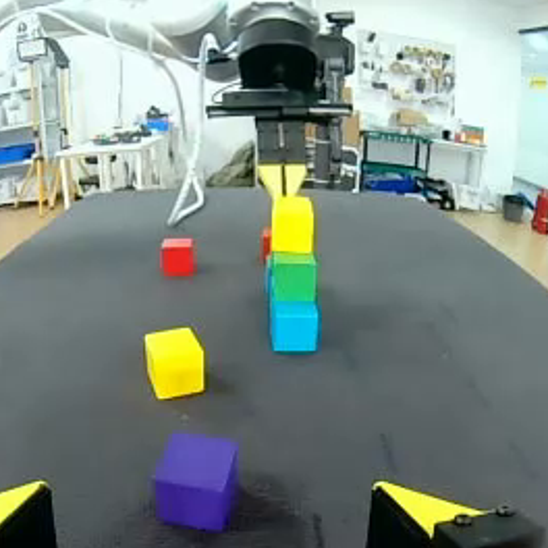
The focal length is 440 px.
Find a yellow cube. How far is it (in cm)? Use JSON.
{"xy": [175, 355], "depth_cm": 25.4}
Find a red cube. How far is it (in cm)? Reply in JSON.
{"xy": [179, 248], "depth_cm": 42.6}
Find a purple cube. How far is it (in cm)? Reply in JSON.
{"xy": [198, 466], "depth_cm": 17.5}
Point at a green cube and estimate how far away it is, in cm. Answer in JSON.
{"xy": [289, 268], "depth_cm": 30.1}
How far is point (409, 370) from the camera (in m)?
0.287
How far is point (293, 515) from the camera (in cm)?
18.7
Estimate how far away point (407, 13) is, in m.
3.470
